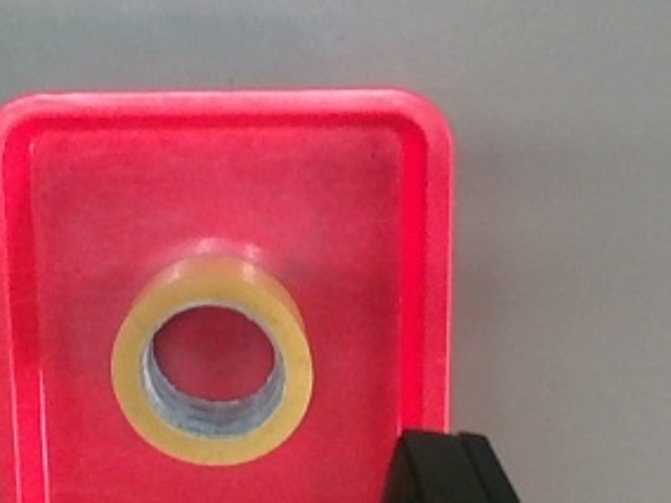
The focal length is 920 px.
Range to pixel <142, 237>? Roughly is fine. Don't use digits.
Fifty-four centimetres
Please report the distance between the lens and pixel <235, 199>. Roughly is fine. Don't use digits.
Fifty-four centimetres
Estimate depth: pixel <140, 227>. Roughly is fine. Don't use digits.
Fifty-four centimetres
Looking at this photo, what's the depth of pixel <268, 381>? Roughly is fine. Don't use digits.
Fifty-six centimetres
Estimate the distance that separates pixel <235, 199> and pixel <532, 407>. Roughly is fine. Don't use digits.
Twenty-two centimetres
